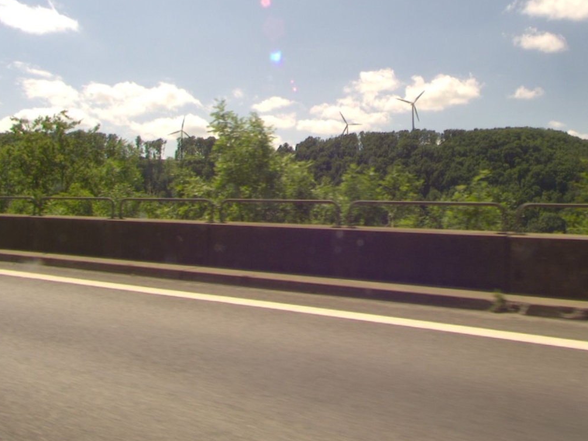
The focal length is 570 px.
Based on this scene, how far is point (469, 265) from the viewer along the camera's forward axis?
7.57m

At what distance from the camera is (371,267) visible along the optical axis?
327 inches

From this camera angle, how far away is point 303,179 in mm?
14655

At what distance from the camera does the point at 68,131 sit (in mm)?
28213

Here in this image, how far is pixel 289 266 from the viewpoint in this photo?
907 cm

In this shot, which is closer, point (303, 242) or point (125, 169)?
point (303, 242)

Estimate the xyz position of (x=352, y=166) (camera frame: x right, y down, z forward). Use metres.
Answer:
(1.43, -1.28, 13.99)

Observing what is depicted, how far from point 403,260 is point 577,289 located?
2251 mm

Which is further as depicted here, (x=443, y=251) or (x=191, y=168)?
(x=191, y=168)

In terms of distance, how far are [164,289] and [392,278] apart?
336 cm

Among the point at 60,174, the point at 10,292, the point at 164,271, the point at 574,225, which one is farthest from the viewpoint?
the point at 60,174

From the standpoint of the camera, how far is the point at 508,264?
7318 mm

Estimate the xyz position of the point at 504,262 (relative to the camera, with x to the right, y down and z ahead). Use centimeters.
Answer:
(271, 52, 735)

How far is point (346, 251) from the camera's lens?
8.58 m

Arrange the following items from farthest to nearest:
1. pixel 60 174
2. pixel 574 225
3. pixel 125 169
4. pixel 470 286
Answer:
1. pixel 60 174
2. pixel 125 169
3. pixel 574 225
4. pixel 470 286

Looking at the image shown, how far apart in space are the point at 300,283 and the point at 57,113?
25.4 m

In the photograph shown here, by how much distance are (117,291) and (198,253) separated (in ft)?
6.07

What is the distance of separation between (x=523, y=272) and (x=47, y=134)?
91.1ft

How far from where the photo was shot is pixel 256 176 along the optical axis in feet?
52.2

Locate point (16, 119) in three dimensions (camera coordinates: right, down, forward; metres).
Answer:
(-14.11, -4.98, 29.71)

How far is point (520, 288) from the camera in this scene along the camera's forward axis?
7245 mm

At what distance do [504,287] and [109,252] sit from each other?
740cm

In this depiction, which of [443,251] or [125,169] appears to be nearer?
[443,251]
